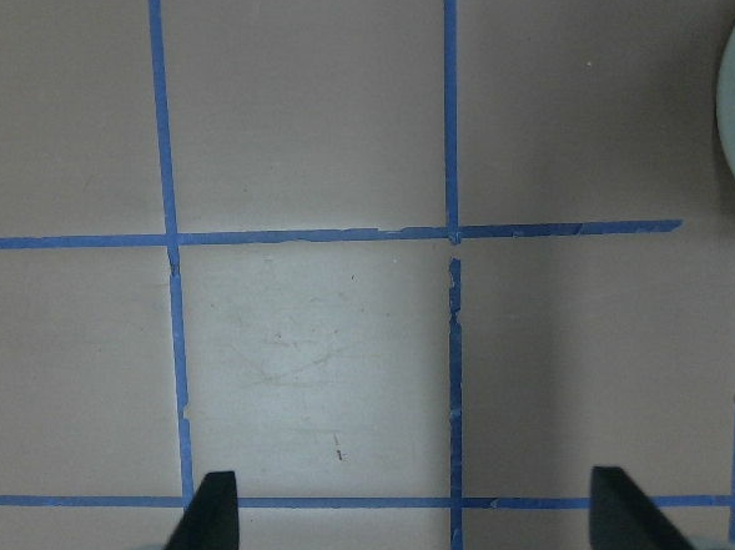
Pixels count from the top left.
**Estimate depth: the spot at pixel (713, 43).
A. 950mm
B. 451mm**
B

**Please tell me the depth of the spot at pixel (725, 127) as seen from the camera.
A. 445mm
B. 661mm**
A

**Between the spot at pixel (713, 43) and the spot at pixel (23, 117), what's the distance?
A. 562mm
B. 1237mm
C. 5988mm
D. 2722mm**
A

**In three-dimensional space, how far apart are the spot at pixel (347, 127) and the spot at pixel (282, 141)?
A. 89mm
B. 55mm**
B

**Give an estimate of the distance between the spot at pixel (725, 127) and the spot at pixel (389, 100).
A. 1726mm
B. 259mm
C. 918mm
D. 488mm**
B

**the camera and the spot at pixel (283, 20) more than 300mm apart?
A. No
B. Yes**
B

